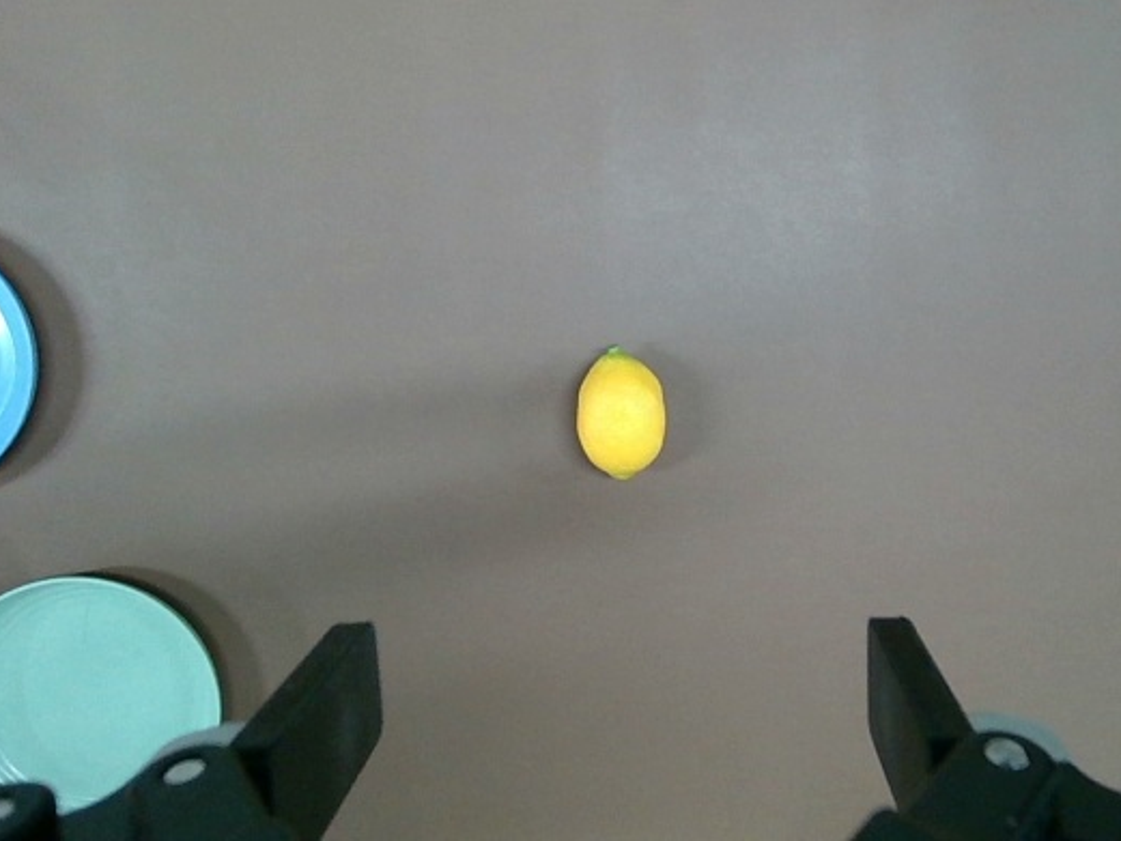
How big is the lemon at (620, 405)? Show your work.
Actual size ≈ 9.0 cm
Opposite edges: (620, 349), (620, 478)
Apparent size = 478 - 349 = 129 px
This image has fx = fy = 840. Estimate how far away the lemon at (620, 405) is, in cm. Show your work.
Depth = focal length × actual size / apparent size = 840 × 9.0 / 129 = 58.6 cm
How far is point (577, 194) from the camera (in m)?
0.603
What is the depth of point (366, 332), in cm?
60.5
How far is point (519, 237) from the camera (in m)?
0.604
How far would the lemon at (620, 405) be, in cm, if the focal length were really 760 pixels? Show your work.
Depth = focal length × actual size / apparent size = 760 × 9.0 / 129 = 53.0 cm
